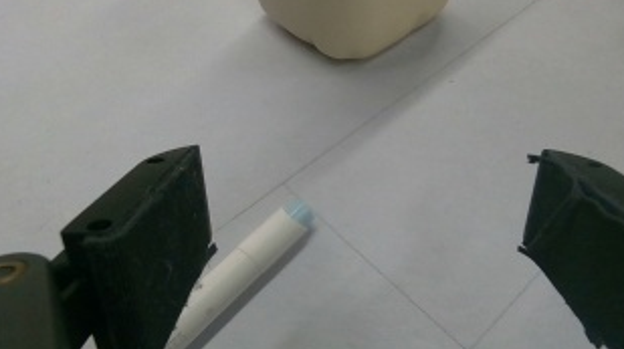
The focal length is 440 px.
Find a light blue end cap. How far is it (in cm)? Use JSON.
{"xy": [299, 210], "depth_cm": 15.7}
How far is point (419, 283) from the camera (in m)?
0.148
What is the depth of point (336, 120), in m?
0.192
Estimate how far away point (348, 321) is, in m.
0.142
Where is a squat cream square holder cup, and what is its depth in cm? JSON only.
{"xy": [352, 13], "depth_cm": 18.5}
